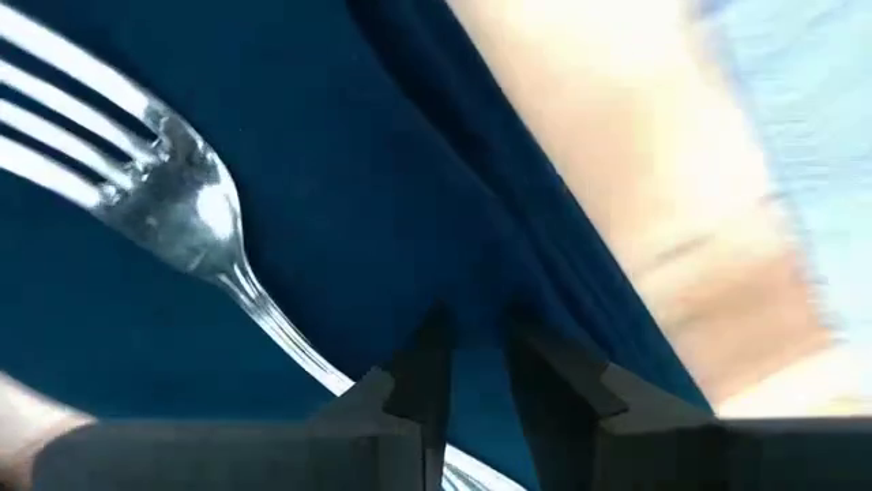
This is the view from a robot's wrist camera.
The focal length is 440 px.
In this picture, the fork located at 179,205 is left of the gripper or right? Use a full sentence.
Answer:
From the hand's current position, the fork located at 179,205 is to the left.
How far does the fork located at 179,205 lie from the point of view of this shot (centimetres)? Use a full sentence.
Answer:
The camera depth at the fork located at 179,205 is 9.5cm.
